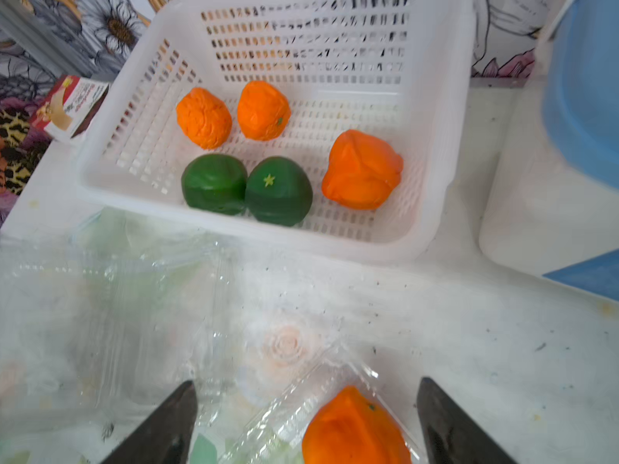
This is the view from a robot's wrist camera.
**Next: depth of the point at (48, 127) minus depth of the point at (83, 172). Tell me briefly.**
15.2 centimetres farther.

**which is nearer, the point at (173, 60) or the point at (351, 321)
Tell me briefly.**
The closer one is the point at (351, 321).

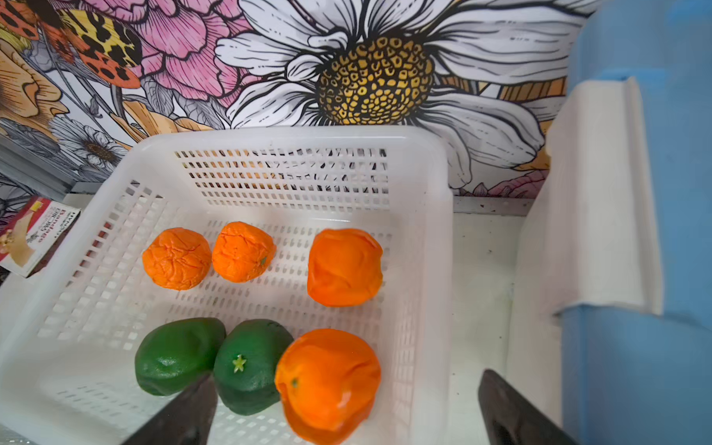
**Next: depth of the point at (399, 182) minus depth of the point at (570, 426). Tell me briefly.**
18.7 centimetres farther.

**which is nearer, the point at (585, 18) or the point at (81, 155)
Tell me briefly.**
The closer one is the point at (585, 18).

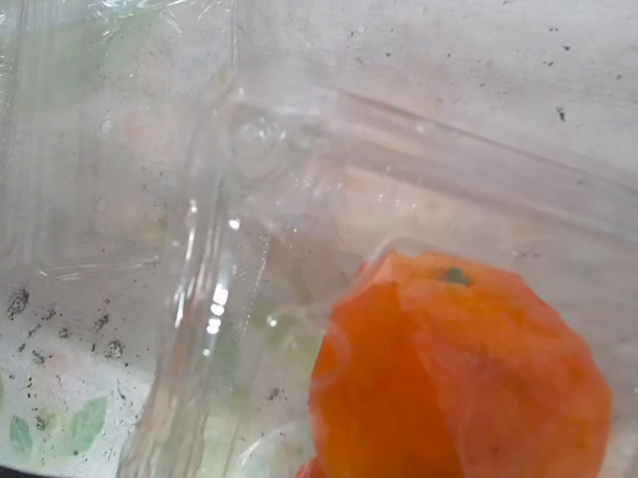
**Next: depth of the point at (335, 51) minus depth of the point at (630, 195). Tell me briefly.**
3.9 centimetres farther.

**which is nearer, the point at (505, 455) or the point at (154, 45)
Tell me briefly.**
The closer one is the point at (505, 455).

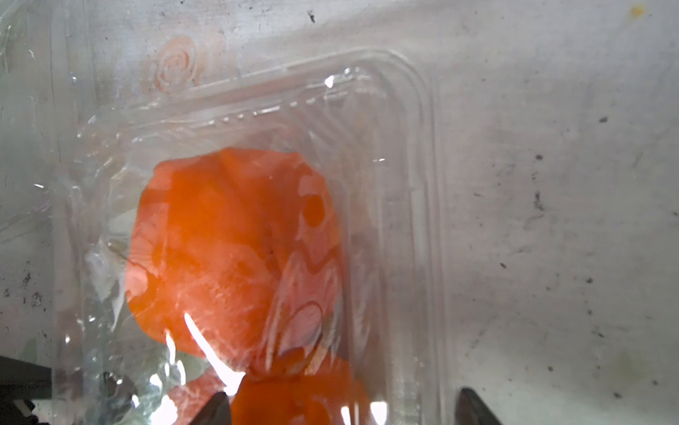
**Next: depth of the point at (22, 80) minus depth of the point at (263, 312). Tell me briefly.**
13.8 centimetres farther.

